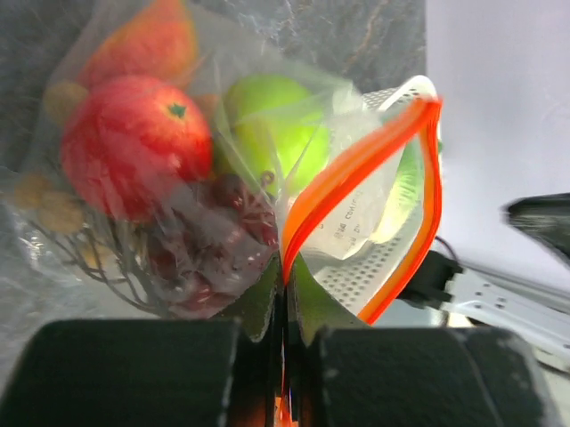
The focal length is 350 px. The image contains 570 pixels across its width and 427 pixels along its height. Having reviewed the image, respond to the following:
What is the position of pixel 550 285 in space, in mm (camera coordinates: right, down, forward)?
(574, 155, 761)

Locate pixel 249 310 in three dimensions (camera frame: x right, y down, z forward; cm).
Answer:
(-1.0, 2.4, 8.6)

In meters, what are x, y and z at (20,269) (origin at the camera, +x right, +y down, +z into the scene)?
(-0.191, 0.039, 0.244)

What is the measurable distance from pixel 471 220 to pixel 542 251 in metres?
0.150

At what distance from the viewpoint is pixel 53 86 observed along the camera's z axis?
0.767 feet

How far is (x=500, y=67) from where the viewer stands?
0.585 m

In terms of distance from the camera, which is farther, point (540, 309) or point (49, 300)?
point (540, 309)

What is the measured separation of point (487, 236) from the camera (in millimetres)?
792

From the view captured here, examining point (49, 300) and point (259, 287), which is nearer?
point (259, 287)

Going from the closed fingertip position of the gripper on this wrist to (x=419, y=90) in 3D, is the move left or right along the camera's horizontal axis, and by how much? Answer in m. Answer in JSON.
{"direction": "right", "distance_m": 0.172}

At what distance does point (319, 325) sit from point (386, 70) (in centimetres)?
53.9

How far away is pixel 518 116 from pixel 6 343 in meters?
0.757

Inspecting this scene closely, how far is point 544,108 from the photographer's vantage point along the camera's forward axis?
0.582m

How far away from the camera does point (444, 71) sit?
25.25 inches

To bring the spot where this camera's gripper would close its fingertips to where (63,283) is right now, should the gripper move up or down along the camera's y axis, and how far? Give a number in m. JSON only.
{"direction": "down", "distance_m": 0.034}

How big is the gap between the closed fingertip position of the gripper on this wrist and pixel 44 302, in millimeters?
219

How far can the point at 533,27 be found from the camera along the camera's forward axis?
0.530 m

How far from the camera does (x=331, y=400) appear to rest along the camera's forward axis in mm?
31

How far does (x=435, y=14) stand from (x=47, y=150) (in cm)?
63.1

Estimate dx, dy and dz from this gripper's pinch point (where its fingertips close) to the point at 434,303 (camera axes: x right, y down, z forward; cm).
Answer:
(21.4, 11.3, 36.5)

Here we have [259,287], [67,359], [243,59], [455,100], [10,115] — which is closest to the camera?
[67,359]

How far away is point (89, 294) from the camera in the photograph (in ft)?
0.929

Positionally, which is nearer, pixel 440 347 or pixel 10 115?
pixel 440 347

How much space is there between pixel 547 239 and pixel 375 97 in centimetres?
29.7

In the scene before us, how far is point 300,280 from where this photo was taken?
0.110 metres

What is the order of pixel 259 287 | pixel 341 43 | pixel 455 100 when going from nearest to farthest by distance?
pixel 259 287 < pixel 341 43 < pixel 455 100

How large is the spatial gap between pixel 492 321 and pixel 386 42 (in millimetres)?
426
